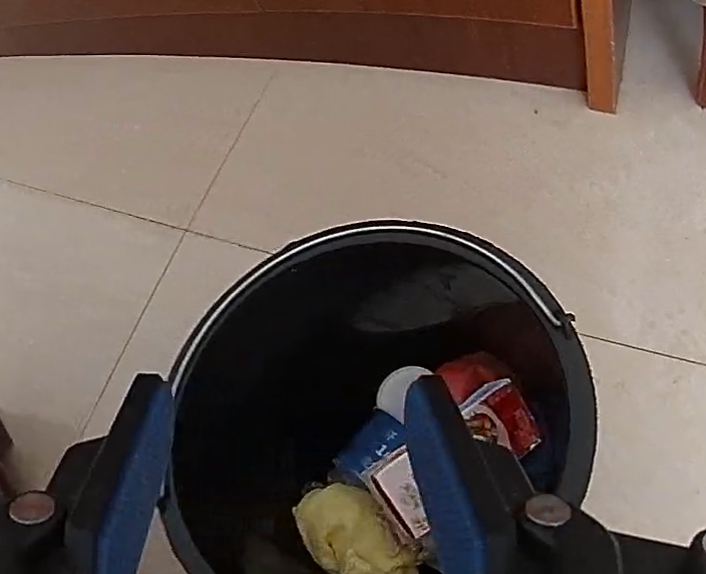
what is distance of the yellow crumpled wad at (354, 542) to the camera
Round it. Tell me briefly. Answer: In camera coordinates, the yellow crumpled wad at (354, 542) has a depth of 39 cm.
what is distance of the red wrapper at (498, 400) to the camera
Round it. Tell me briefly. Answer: In camera coordinates, the red wrapper at (498, 400) has a depth of 39 cm.
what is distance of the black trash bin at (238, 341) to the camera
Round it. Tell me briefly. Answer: In camera coordinates, the black trash bin at (238, 341) has a depth of 38 cm.
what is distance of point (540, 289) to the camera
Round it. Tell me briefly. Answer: In camera coordinates, point (540, 289) has a depth of 31 cm.
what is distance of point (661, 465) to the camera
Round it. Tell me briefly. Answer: In camera coordinates, point (661, 465) has a depth of 47 cm.
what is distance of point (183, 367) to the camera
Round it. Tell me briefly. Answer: In camera coordinates, point (183, 367) has a depth of 36 cm.
